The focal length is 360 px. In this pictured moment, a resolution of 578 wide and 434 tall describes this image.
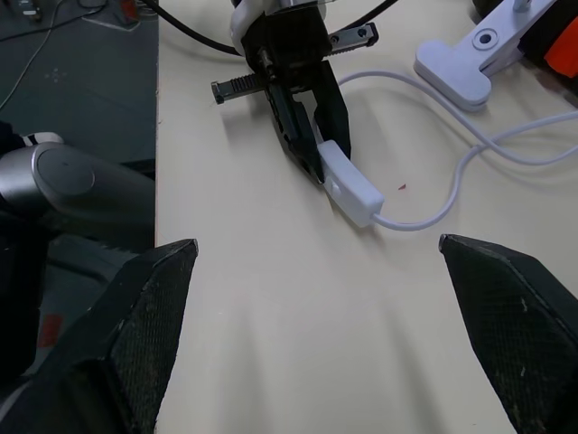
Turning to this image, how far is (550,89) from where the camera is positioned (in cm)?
30.8

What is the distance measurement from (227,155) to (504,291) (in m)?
0.207

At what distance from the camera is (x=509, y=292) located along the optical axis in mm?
72

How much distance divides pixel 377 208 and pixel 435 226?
0.191ft

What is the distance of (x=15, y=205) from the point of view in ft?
1.084

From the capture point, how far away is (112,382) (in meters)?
0.057

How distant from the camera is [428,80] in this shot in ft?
0.993

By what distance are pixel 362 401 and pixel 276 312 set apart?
6.4cm

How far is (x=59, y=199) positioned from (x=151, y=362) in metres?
0.338

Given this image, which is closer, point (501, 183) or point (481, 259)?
point (481, 259)

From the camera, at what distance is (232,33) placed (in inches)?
8.77

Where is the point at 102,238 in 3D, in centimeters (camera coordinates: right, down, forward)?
(-20.9, 2.5, 40.8)

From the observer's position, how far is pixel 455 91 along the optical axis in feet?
0.930

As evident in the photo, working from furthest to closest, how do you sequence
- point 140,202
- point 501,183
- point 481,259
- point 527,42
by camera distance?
point 140,202 → point 527,42 → point 501,183 → point 481,259

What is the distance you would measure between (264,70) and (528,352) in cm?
20.5

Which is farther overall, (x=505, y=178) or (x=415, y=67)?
(x=415, y=67)

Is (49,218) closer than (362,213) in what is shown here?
No

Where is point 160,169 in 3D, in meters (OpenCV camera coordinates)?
(-0.085, -0.032, 0.244)

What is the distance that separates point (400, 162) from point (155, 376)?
9.07 inches

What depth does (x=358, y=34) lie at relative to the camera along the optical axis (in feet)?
0.795

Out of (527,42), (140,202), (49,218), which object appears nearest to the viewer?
(527,42)

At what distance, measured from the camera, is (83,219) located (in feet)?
1.216

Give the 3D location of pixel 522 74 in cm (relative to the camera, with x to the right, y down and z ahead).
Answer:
(21.3, -12.7, 31.5)
